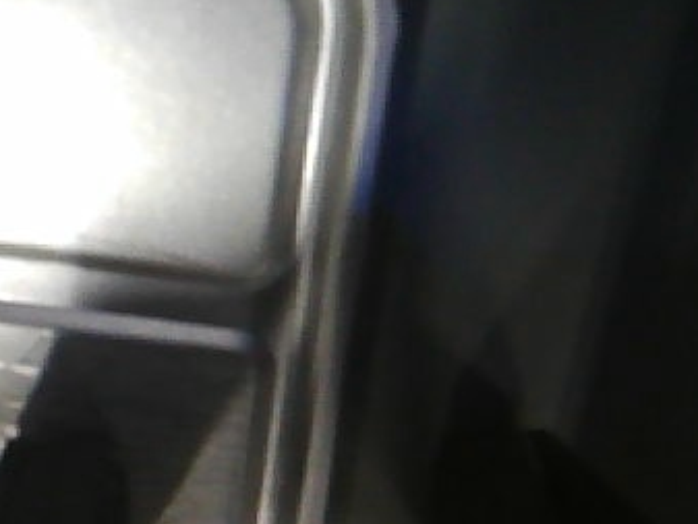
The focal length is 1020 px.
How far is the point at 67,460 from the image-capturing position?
4.08 inches

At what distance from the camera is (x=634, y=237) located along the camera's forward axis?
4.66 inches

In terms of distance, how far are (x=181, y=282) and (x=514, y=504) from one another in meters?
0.042

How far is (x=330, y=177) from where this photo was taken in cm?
11.2

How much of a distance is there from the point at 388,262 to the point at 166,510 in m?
0.041

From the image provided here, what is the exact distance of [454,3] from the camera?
109mm

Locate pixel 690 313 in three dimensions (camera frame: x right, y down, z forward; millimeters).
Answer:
(36, 5, 114)

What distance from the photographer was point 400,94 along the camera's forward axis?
112mm

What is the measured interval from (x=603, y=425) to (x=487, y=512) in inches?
1.13

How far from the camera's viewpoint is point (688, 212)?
0.375ft

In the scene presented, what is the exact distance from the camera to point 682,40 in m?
0.112

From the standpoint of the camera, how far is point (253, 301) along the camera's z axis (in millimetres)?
115

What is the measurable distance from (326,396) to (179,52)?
0.137ft

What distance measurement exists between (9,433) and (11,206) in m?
0.029

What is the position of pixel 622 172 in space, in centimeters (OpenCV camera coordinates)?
(3.0, -1.0, 11.7)

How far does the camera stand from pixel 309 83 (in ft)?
0.360

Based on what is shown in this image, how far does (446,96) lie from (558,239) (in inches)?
0.83

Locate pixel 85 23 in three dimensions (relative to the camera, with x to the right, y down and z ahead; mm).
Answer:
(-27, -25, 104)
